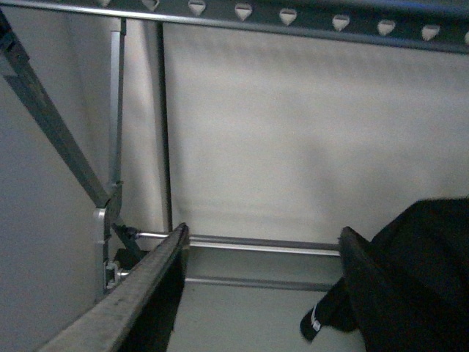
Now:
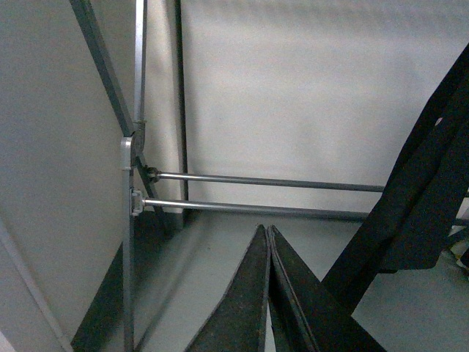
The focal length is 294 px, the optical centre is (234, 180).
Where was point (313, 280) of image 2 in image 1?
on the gripper
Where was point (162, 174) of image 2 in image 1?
[142, 233]
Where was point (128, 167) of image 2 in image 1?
[102, 241]
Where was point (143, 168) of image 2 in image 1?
[121, 228]
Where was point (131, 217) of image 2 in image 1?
[105, 290]
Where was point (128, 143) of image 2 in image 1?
[102, 213]
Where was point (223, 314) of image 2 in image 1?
on the gripper
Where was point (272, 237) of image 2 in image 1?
on the gripper
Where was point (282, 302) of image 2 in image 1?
on the gripper
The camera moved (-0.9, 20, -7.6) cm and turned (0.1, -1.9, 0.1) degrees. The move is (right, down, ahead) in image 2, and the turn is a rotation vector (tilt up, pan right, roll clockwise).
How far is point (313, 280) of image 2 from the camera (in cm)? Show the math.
In image 1: it moves with the camera, so can't triangulate
Depth by eye ~ 7.4 cm
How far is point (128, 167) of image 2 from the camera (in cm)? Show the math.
In image 1: (102, 241)
Lens distortion: small
Without the rotation = (102, 241) rotated by (-0.1, 1.9, -0.1) degrees = (114, 241)
Disparity in y = 241 - 167 = 74 px
Pixels from centre = 241 - 180 = 61 px
Depth = (focal length * move down - pixels from centre * move ahead) / disparity = (294 * 20 - 61 * (-7.6)) / 74 = (5880 - (-463.6)) / 74 = 6343.6 / 74 = 85.7 cm
